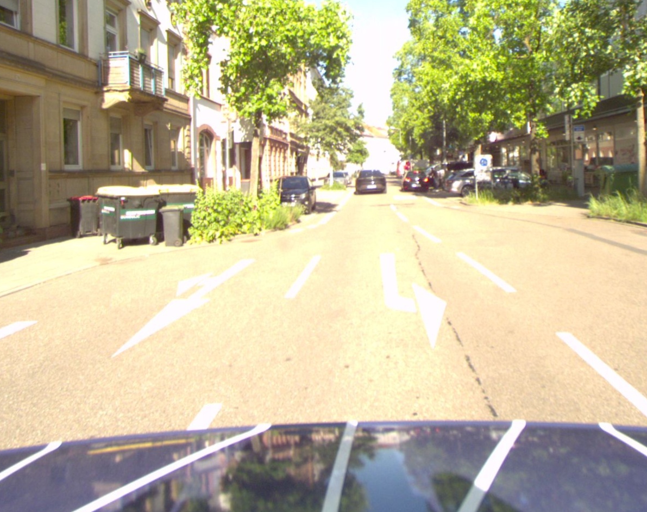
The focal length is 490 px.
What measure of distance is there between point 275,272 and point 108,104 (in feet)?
29.7

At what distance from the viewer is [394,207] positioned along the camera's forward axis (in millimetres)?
20555

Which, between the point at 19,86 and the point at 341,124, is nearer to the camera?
the point at 19,86

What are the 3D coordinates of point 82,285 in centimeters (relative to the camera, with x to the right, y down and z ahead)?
(-401, 42, 878)

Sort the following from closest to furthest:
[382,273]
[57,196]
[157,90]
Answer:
[382,273] → [57,196] → [157,90]

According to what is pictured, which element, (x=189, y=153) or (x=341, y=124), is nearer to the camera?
(x=189, y=153)

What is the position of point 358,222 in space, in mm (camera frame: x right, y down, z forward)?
(1180, -1130, 16001)

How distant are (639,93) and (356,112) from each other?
25088 millimetres

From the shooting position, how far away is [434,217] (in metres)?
16.3

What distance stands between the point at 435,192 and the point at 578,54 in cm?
1779

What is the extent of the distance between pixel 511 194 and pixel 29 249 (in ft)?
56.9

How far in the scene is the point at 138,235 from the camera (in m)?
11.5

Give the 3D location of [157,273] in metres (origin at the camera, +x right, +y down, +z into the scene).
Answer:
(-2.95, 0.26, 9.30)

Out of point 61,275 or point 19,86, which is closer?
point 61,275

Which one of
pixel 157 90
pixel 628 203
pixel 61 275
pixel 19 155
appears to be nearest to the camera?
pixel 61 275

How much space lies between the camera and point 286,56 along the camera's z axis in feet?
40.0

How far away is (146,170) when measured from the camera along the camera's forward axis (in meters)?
17.9

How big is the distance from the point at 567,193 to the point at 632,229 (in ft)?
27.9

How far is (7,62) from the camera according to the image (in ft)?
35.1

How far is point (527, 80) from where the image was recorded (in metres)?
18.2

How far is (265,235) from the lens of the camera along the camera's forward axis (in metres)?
13.6

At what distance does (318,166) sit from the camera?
65.3 meters

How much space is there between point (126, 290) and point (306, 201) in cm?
1093
